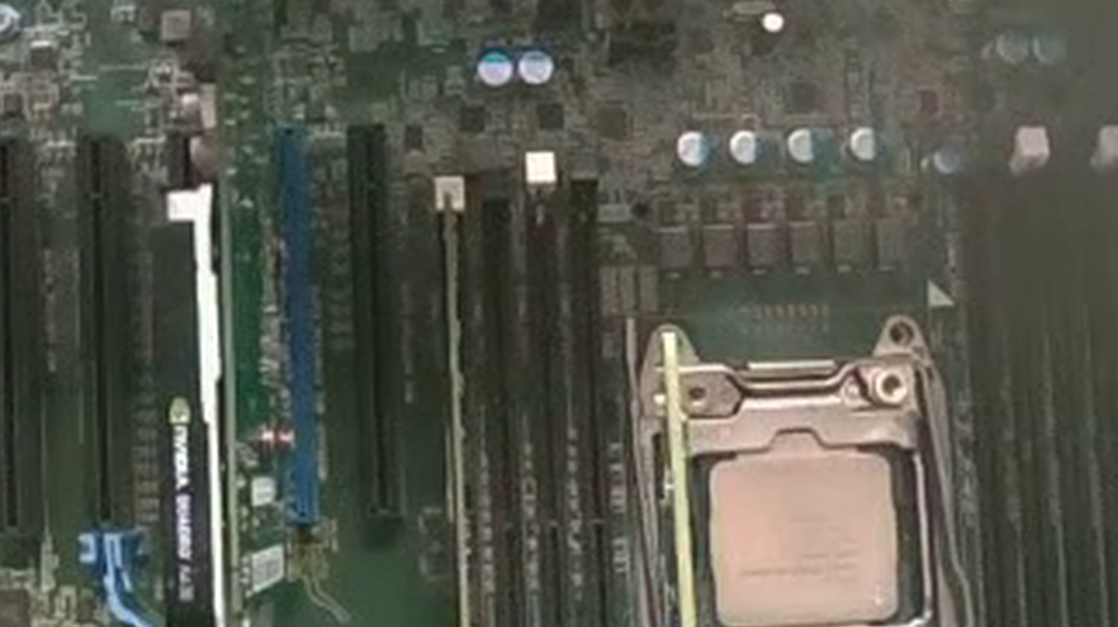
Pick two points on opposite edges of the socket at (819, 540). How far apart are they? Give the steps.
Actual span ~ 7.4 cm
Opposite edges: (645, 554), (959, 530)
Apparent span = sqrt((959 - 645)**2 + (554 - 530)**2) = 315 px
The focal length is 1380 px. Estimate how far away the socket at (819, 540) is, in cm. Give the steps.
Depth = focal length * actual span / apparent span = 1380 * 7.4 / 315 = 32.4 cm
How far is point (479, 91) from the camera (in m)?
0.325
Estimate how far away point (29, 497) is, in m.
0.307
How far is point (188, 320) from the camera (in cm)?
24.9
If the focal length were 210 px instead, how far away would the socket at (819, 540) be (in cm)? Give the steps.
Depth = focal length * actual span / apparent span = 210 * 7.4 / 315 = 4.9 cm
